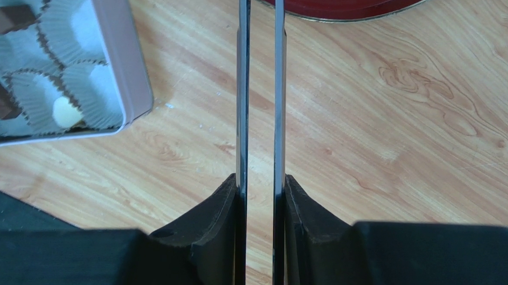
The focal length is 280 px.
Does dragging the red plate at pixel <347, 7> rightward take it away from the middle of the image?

yes

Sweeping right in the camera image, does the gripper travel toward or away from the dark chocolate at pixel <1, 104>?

away from

